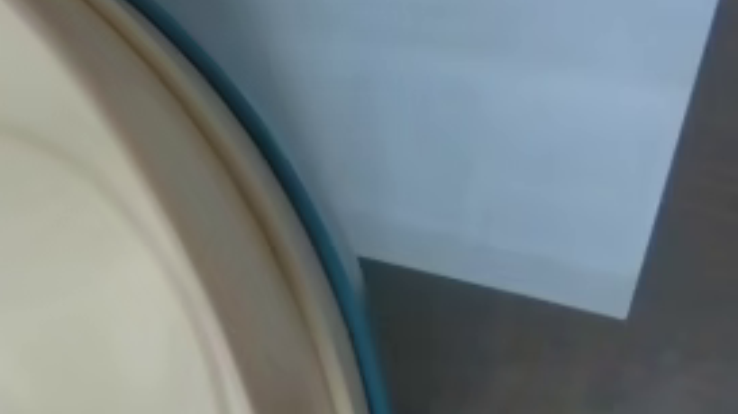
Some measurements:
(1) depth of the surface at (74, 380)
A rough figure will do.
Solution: approx. 179 mm
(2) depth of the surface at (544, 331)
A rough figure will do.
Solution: approx. 176 mm
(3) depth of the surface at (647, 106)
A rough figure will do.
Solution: approx. 163 mm
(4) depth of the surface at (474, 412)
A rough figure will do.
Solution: approx. 183 mm
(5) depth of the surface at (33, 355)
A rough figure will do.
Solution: approx. 180 mm
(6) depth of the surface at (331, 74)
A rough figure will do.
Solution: approx. 177 mm
